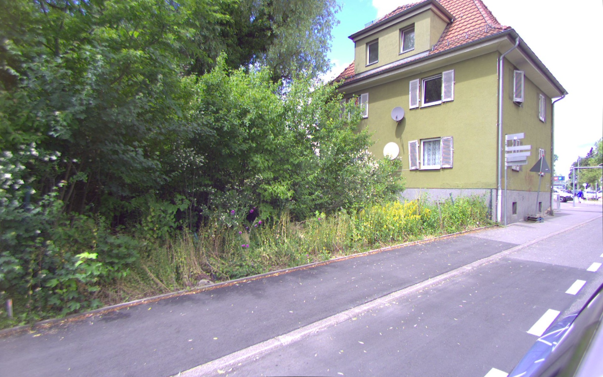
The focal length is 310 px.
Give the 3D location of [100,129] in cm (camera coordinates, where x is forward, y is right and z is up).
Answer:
(399, -252, 68)

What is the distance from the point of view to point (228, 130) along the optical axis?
5706mm

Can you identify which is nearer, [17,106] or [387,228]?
[17,106]

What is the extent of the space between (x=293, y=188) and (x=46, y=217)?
4765 millimetres

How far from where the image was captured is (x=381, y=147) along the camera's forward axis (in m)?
15.8

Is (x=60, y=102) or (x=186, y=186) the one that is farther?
(x=186, y=186)

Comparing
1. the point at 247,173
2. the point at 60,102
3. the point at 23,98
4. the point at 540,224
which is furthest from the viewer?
the point at 540,224

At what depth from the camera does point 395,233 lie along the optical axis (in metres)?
8.02

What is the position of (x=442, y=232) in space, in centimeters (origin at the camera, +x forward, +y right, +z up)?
(902, 421, -134)

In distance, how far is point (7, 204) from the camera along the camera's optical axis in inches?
129

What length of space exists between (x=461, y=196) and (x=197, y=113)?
11.1 meters

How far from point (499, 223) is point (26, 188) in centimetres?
1361

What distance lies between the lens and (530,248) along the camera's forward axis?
7855mm

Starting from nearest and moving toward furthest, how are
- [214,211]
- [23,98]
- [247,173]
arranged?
[23,98], [214,211], [247,173]

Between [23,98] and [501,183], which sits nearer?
[23,98]

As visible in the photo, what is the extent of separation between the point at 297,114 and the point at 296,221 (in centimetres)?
239

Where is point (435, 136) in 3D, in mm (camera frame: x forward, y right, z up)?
(13788, 6106, 2078)

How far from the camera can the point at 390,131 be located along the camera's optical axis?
1548 cm

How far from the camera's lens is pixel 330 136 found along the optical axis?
883 cm

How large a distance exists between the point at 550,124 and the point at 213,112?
61.9 ft

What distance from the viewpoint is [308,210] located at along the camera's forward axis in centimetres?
732

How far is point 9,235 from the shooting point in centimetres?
308

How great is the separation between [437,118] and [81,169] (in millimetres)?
13313
